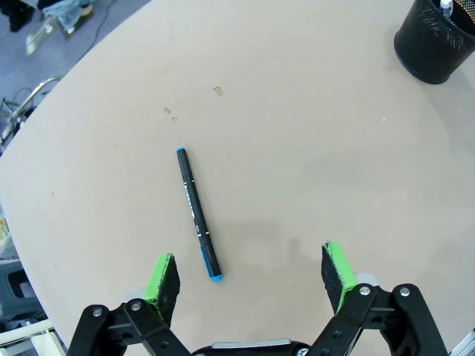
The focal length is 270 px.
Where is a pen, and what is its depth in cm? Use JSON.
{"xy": [198, 213], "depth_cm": 24.4}
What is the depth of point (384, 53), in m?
0.239
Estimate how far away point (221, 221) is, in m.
0.248
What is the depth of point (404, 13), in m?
0.238
